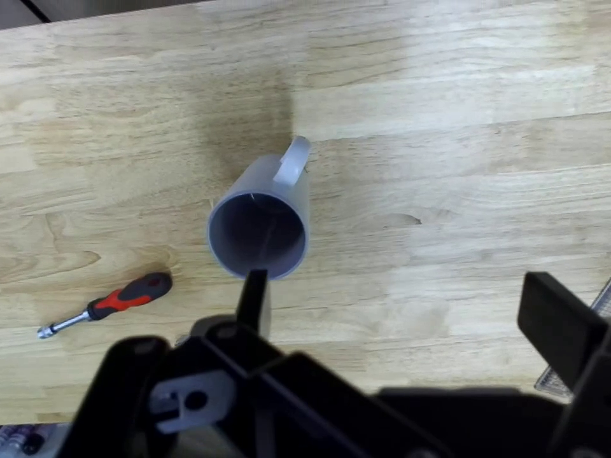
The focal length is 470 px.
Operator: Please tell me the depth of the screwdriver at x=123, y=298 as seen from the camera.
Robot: 539 mm
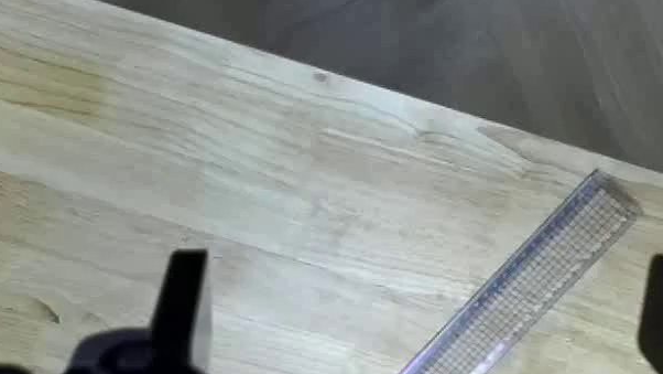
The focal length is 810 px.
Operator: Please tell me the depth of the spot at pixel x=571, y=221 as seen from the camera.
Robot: 591 mm
